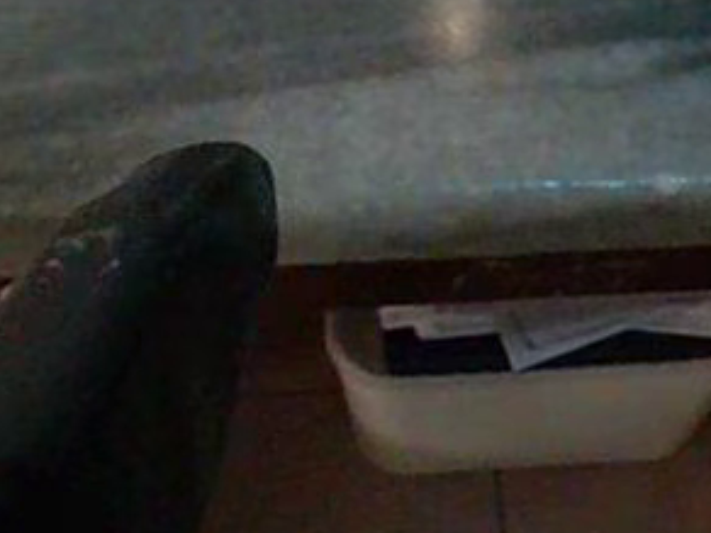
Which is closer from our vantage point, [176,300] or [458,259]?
[176,300]

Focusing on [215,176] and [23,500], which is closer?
[23,500]

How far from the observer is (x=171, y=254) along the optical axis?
7.8 cm

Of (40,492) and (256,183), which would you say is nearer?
(40,492)

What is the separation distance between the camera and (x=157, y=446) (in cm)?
7.4

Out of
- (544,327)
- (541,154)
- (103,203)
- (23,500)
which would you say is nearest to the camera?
(23,500)

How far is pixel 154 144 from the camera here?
0.153 m

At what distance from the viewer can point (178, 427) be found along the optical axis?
7.8 centimetres

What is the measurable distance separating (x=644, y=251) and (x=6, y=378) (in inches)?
4.22

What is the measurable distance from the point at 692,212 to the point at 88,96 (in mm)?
95

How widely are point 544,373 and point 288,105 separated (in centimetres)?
65.1

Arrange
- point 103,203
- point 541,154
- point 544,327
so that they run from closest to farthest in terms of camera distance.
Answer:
point 103,203, point 541,154, point 544,327

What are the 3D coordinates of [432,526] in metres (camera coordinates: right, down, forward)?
(0.065, 0.211, 0.836)

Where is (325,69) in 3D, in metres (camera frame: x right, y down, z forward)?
(-0.005, -0.032, 0.158)

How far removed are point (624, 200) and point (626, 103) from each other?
1.7cm

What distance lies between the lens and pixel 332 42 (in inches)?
6.32

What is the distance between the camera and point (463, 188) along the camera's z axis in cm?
14.6

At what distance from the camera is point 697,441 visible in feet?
2.823

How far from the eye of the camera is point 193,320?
8.0cm

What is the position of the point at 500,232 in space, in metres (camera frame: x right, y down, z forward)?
(0.022, -0.005, 0.148)

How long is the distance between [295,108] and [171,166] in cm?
6.6

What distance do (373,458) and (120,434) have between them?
0.811m

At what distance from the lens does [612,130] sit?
0.149m
